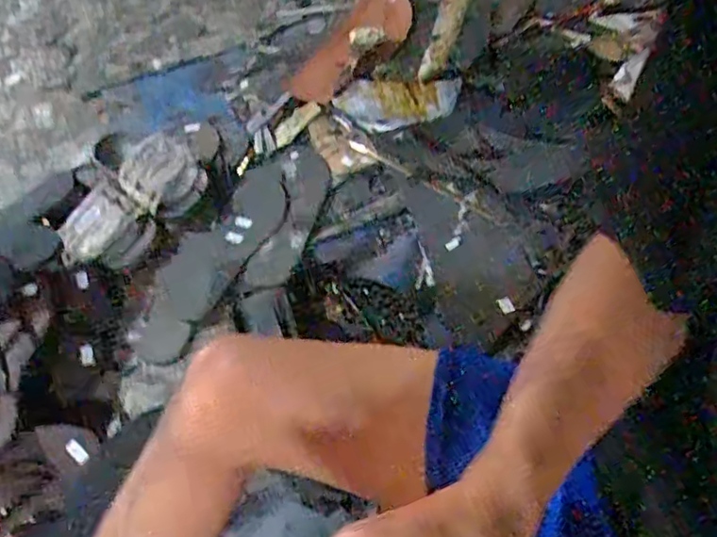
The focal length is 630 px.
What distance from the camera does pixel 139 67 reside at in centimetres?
119.3

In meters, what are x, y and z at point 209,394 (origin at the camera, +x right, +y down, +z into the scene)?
(-0.121, 0.102, 0.515)

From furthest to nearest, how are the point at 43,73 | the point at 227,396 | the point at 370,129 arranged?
the point at 43,73 > the point at 370,129 > the point at 227,396

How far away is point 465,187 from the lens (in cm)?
85.3

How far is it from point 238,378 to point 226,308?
30.7 cm

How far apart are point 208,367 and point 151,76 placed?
30.63 inches

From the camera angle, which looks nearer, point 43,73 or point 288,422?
point 288,422

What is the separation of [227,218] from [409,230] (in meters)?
0.261

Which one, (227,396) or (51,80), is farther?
(51,80)

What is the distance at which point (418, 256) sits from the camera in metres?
0.797

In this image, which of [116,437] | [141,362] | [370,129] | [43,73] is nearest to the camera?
[116,437]

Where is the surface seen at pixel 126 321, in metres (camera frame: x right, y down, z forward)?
(-0.295, 0.068, 0.808)

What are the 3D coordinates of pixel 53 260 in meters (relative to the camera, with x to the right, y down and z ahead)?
(-0.402, -0.011, 0.836)

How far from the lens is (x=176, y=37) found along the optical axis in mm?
1230

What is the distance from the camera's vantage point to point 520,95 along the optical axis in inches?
36.03

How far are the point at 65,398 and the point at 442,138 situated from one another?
599 mm

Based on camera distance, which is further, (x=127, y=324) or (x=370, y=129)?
(x=370, y=129)

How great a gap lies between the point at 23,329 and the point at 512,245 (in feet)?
1.982

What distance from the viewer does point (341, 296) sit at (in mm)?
782

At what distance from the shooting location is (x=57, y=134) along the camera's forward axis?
1.067m

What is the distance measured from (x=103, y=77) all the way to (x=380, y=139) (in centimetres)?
53.9

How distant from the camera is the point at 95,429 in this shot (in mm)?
717

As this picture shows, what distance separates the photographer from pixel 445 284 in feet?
2.499
